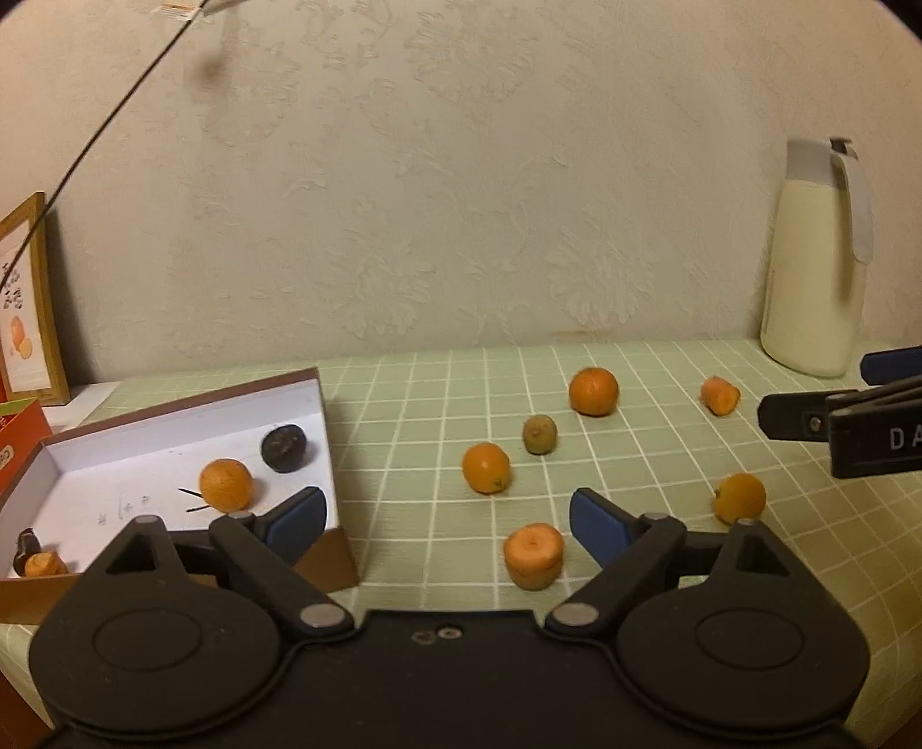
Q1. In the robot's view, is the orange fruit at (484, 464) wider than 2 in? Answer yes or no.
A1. No.

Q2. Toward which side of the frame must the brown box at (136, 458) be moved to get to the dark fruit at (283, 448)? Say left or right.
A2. Right.

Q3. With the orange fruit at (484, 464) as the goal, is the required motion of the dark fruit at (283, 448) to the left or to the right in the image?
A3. Right.

